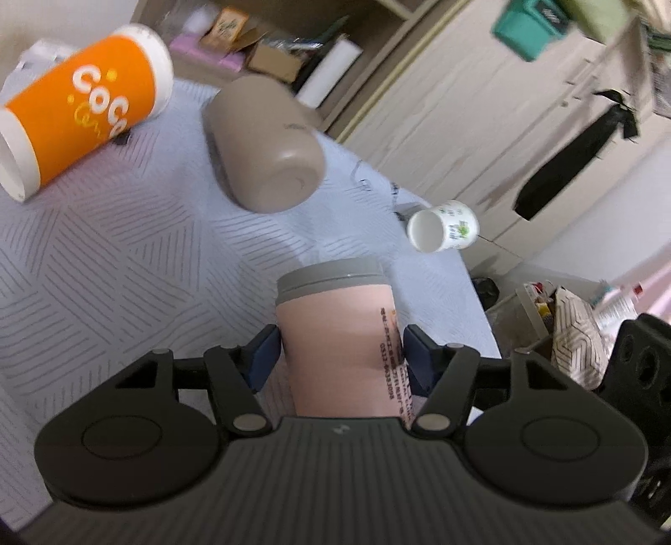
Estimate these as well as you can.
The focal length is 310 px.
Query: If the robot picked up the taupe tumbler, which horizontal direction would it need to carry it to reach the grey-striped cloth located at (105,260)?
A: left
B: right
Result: A
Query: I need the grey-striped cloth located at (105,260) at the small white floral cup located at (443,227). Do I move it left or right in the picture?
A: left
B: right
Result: B
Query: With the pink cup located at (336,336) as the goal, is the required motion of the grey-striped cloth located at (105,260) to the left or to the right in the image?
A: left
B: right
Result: B
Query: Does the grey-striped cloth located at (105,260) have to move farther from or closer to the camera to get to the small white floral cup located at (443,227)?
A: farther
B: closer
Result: A
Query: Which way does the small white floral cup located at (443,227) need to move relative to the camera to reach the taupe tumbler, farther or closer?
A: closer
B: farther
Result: A
